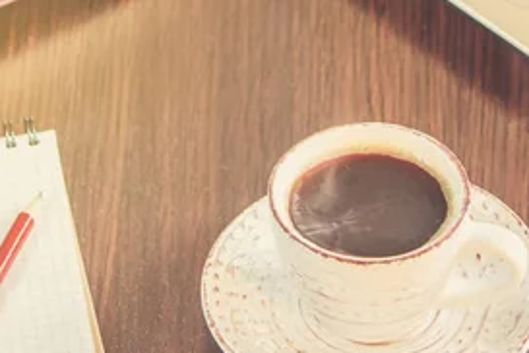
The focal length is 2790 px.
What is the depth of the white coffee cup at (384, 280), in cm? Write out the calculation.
Endpoints: (273, 236), (528, 236)
Physical size ≈ 9.8 cm
Apparent size = 528 − 273 = 255 px
Distance = focal length × physical size / apparent size = 2790 × 9.8 / 255 = 107.2 cm
